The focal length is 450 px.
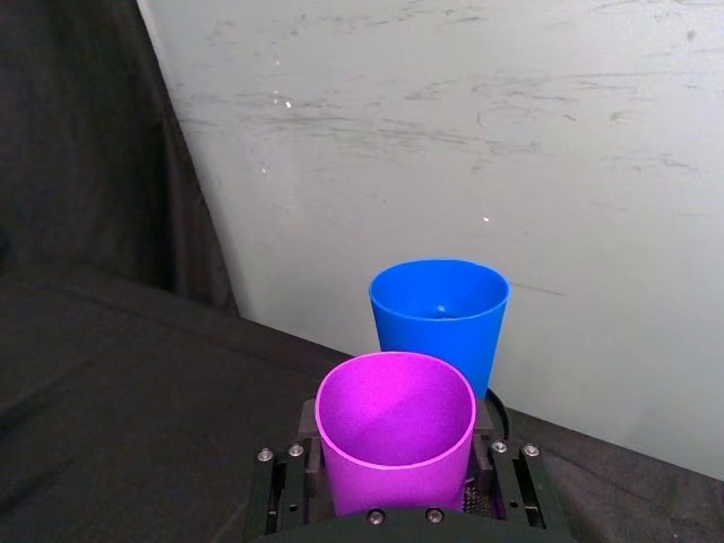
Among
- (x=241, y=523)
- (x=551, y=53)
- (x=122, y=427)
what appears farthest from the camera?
(x=551, y=53)

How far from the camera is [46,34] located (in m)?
0.637

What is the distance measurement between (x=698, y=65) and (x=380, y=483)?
1.550 ft

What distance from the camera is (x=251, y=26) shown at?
2.144 feet

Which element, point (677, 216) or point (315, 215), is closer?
point (677, 216)

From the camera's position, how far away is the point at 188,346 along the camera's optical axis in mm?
477

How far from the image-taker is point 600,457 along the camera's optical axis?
31.7cm

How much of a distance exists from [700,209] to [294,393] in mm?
440

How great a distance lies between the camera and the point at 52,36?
2.106ft

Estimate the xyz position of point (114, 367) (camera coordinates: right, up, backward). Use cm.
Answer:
(-25.5, -9.8, -45.8)

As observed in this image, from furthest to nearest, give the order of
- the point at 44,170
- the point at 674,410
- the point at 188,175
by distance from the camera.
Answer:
1. the point at 188,175
2. the point at 44,170
3. the point at 674,410

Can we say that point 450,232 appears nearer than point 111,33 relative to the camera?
Yes

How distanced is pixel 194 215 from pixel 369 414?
777 mm

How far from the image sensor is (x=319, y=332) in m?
0.917

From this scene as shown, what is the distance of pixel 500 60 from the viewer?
486 mm

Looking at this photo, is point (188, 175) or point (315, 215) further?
point (188, 175)

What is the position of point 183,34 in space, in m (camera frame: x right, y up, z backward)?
(-0.296, 0.397, -0.738)

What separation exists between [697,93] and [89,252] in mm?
849

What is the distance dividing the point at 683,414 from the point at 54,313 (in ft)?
2.642

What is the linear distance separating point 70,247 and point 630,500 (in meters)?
0.807

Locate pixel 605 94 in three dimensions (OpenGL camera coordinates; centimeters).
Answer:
(24.7, 17.9, -44.5)

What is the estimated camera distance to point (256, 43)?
2.178 ft

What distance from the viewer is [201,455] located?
0.352 meters
